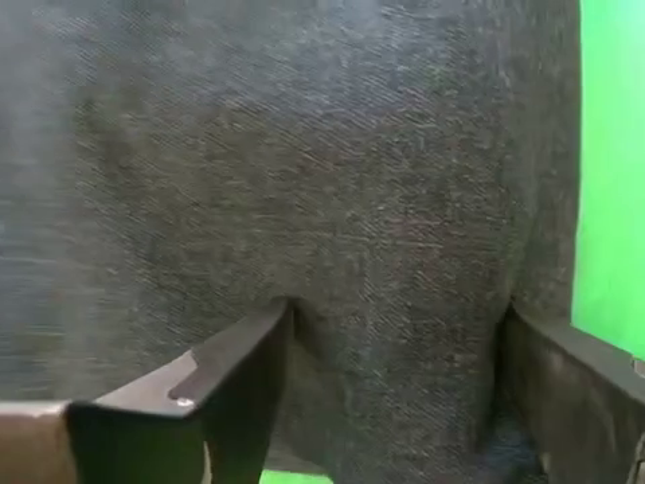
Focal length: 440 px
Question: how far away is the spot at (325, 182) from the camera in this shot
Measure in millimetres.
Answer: Maybe 105 mm.

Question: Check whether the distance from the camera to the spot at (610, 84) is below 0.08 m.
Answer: No.

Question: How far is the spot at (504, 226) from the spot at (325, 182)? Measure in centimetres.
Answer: The distance is about 4.3 cm.

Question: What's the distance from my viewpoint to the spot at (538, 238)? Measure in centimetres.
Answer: Approximately 9.7 cm.

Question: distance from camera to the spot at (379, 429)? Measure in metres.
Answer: Roughly 0.100 m from the viewpoint.

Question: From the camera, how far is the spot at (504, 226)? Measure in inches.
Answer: I'd say 3.7 in.

